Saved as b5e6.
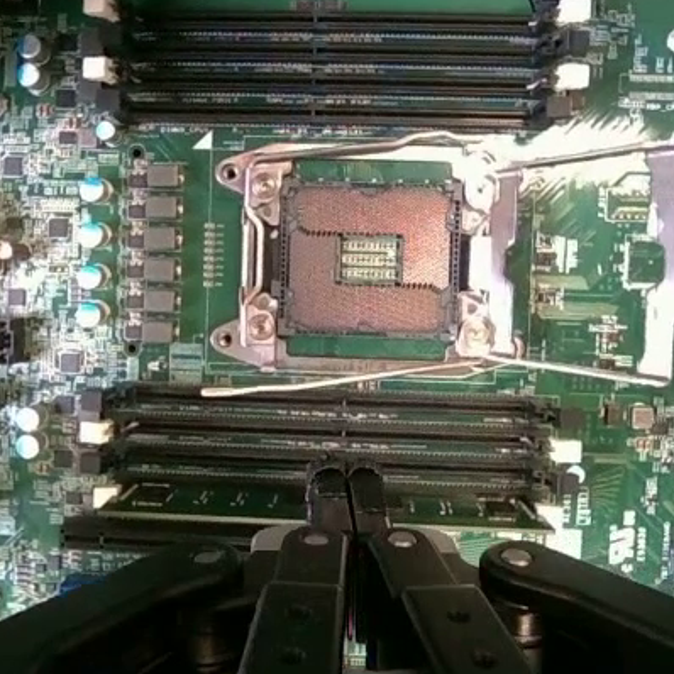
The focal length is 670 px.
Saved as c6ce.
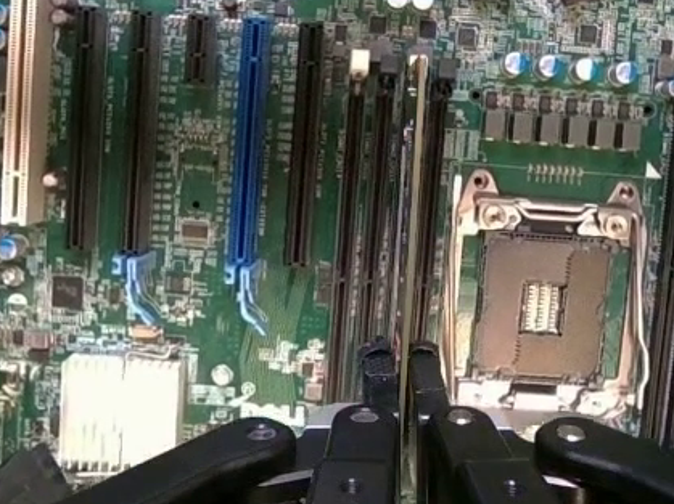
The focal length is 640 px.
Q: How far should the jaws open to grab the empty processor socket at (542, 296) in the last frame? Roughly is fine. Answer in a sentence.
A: That'd be about 5cm.
